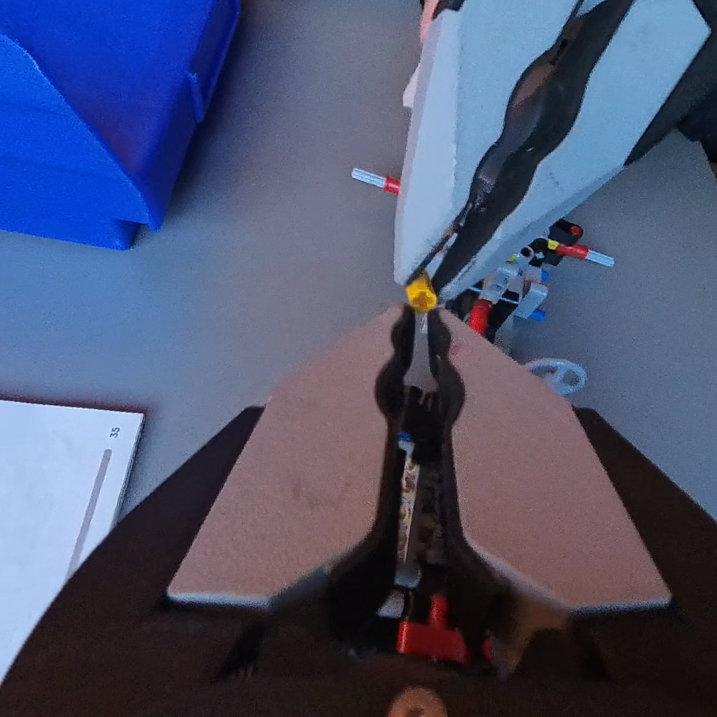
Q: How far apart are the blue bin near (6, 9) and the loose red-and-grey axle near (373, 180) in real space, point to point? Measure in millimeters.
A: 202 millimeters.
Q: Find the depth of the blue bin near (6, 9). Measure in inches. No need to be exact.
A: 11 inches.
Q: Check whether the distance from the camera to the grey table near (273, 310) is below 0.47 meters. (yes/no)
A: Yes.
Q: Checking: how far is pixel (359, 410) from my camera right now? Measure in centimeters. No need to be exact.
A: 10 centimeters.
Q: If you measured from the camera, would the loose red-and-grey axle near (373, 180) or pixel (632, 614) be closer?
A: Pixel (632, 614).
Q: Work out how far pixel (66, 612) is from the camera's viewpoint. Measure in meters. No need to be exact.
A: 0.07 meters.
